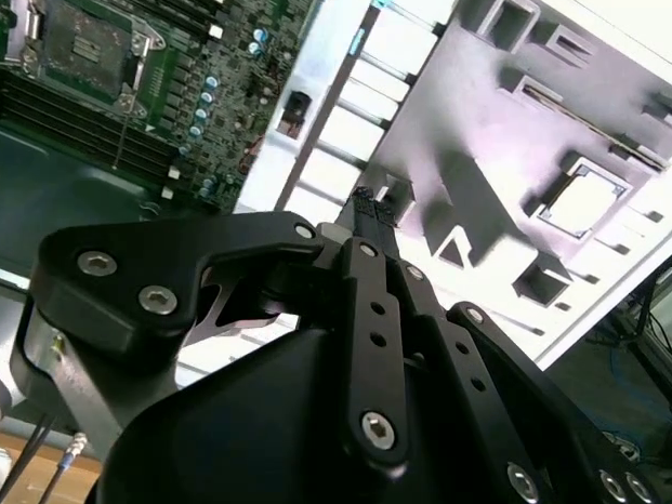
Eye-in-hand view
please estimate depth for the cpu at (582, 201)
36.0 cm, roughly.
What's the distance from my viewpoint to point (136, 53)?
Depth: 30.8 cm.
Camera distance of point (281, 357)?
Maybe 7.7 cm.
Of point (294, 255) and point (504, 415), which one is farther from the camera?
Point (294, 255) is farther.
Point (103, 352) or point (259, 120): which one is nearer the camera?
Point (103, 352) is nearer.
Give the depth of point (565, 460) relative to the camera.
Approximately 8.3 cm.
